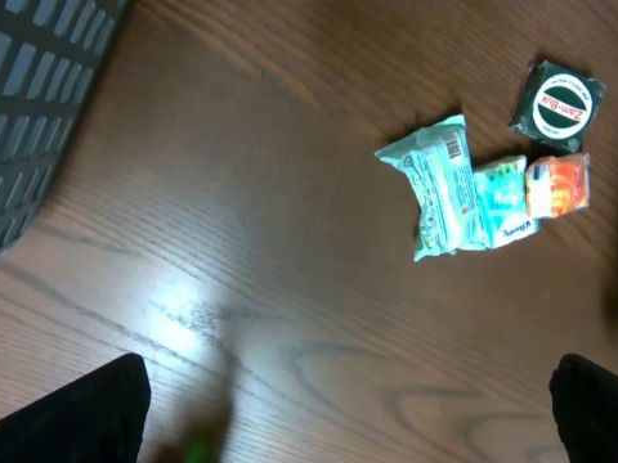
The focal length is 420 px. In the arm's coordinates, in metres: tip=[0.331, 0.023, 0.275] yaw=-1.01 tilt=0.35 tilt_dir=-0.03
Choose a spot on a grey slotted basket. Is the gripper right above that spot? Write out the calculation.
Grey slotted basket: at (18, 49)
Going straight down, the gripper lands at: (282, 217)
Gap right in the image ≈ -0.131 m
Gap up in the image ≈ 0.101 m
Image right, in the arm's axes = (cos(yaw), sin(yaw)) = (cos(-1.01), sin(-1.01)) = (0.532, -0.847)
Image up, in the arm's axes = (-sin(yaw), cos(yaw)) = (0.847, 0.532)
Move = gap right × image right + gap up × image up = -0.131 × (0.532, -0.847) + 0.101 × (0.847, 0.532) = (0.016, 0.165) m
Goal = tip + move = (0.331, 0.023) + (0.016, 0.165) = (0.347, 0.188) m
Distance to move = √(0.016² + 0.165²) = 0.166 m
Lined up (within 0.02 m)? 0.166 ≥ 0.02, so no
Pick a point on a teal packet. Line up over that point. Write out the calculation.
Teal packet: at (430, 154)
Going straight down, the gripper lands at: (282, 217)
Gap right in the image ≈ 0.120 m
Gap up in the image ≈ 0.054 m
Image right, in the arm's axes = (cos(yaw), sin(yaw)) = (cos(-1.01), sin(-1.01)) = (0.532, -0.847)
Image up, in the arm's axes = (-sin(yaw), cos(yaw)) = (0.847, 0.532)
Move = gap right × image right + gap up × image up = 0.120 × (0.532, -0.847) + 0.054 × (0.847, 0.532) = (0.110, -0.073) m
Goal = tip + move = (0.331, 0.023) + (0.110, -0.073) = (0.441, -0.050) m
Distance to move = √(0.110² + (-0.073)²) = 0.132 m
Lined up before moving (within 0.02 m)? 0.132 ≥ 0.02, so no
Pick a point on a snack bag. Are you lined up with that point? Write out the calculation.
Snack bag: at (556, 174)
Going straight down, the gripper lands at: (282, 217)
Gap right in the image ≈ 0.231 m
Gap up in the image ≈ 0.040 m
Image right, in the arm's axes = (cos(yaw), sin(yaw)) = (cos(-1.01), sin(-1.01)) = (0.532, -0.847)
Image up, in the arm's axes = (-sin(yaw), cos(yaw)) = (0.847, 0.532)
Move = gap right × image right + gap up × image up = 0.231 × (0.532, -0.847) + 0.040 × (0.847, 0.532) = (0.157, -0.174) m
Goal = tip + move = (0.331, 0.023) + (0.157, -0.174) = (0.488, -0.151) m
Distance to move = √(0.157² + (-0.174)²) = 0.234 m
Lined up (within 0.02 m)? 0.234 ≥ 0.02, so no
